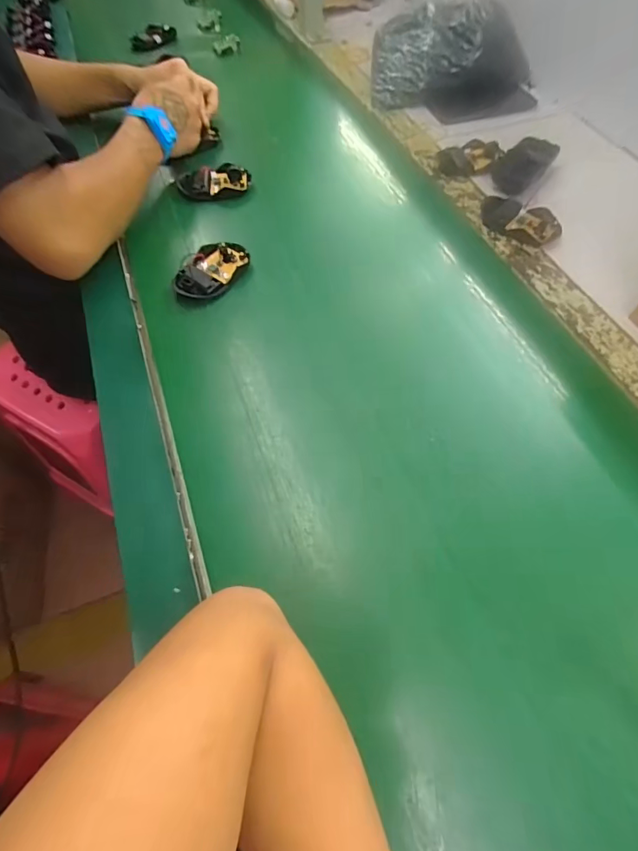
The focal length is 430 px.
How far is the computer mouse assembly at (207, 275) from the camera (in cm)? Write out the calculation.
Endpoints: (183, 298), (239, 244)
Real size ≈ 8.8 cm
Apparent size = √((239 - 183)² + (298 - 244)²) = 78 px
Distance from the camera = focal length × real size / apparent size = 430 × 8.8 / 78 = 48.5 cm
